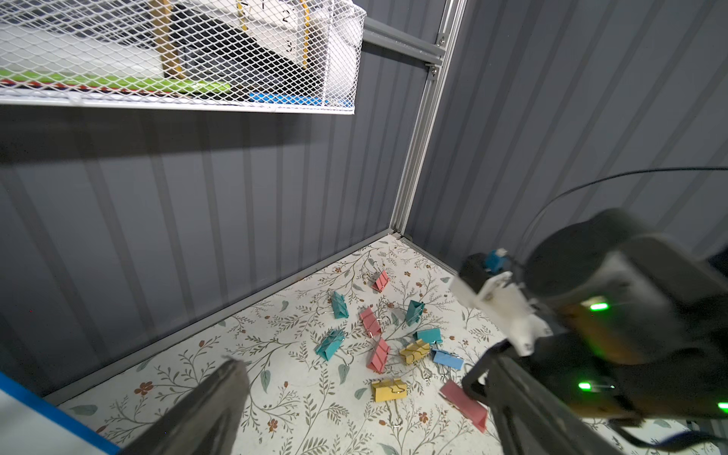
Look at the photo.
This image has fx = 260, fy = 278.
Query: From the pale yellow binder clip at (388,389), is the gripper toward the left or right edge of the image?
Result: left
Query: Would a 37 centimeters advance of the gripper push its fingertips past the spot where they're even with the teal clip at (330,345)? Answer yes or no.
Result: Yes.
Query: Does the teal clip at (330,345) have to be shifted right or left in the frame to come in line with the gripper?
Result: right
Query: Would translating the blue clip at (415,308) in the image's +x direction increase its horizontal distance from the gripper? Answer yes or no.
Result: Yes.
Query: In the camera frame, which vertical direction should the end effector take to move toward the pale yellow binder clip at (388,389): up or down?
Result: down
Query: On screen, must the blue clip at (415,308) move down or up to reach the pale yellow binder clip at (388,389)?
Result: down
